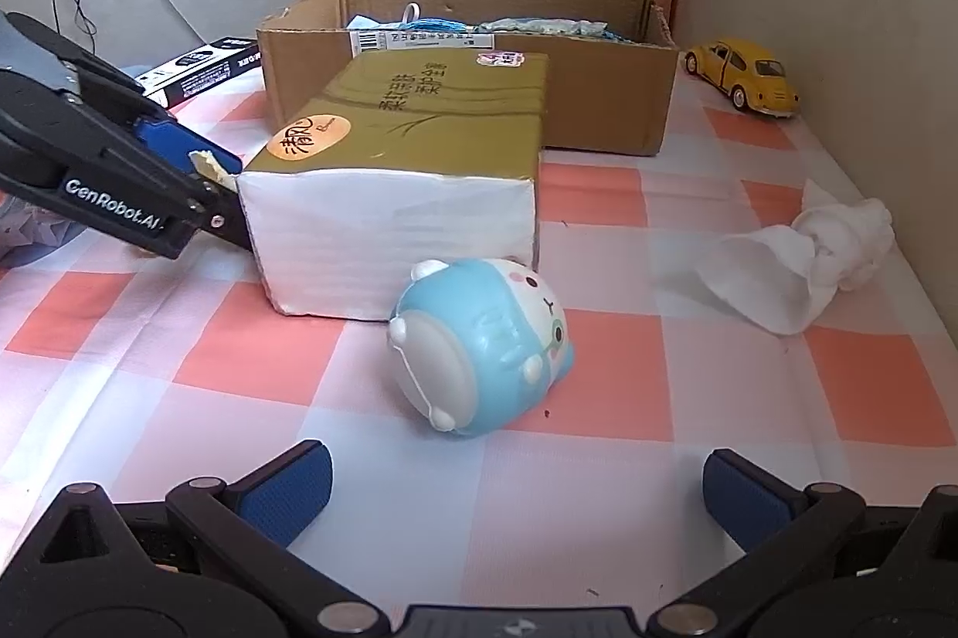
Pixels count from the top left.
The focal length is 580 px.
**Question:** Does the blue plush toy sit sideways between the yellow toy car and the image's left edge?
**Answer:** Yes.

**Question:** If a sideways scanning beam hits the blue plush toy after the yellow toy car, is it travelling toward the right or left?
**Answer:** Left.

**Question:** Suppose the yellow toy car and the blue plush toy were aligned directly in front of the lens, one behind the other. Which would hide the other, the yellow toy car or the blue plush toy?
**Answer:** The blue plush toy.

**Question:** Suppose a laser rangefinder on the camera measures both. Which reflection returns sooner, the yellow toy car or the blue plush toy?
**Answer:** The blue plush toy.

